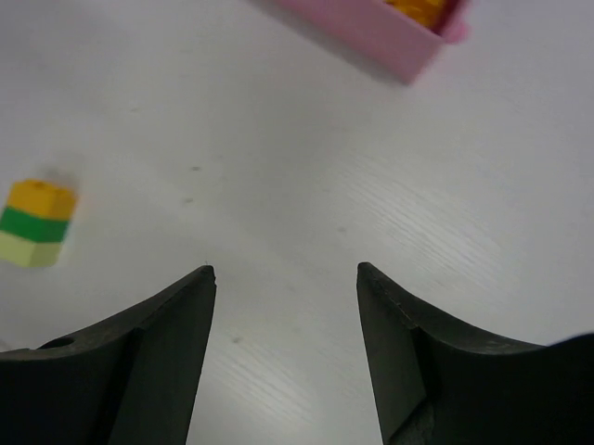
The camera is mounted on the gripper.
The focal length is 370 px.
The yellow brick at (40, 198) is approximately 0.027 m in width.
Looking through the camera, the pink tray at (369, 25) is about 0.262 m away.
